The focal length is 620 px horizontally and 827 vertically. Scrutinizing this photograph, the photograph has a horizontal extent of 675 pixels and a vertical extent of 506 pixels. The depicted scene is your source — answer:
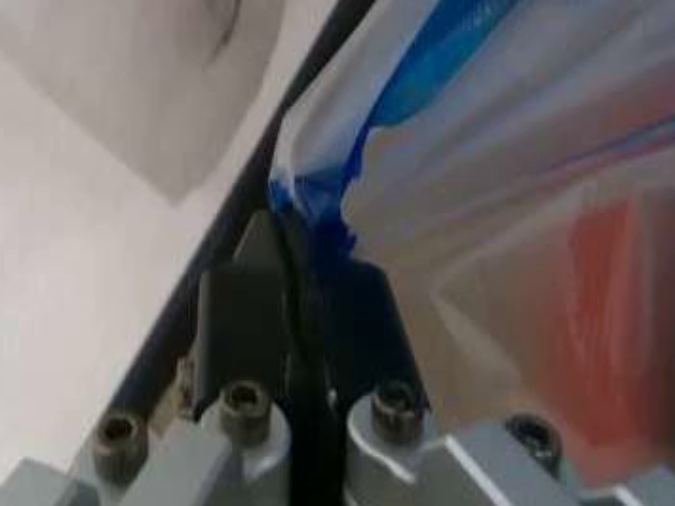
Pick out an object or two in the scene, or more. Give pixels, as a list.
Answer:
- garbage bag [613,33]

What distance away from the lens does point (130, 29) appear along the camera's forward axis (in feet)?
0.784

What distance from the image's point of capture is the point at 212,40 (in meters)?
0.273

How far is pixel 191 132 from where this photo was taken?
0.288m

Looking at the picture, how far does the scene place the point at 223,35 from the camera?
27.7 centimetres

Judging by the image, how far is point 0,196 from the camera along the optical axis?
294mm

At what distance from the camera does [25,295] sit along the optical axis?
336 mm
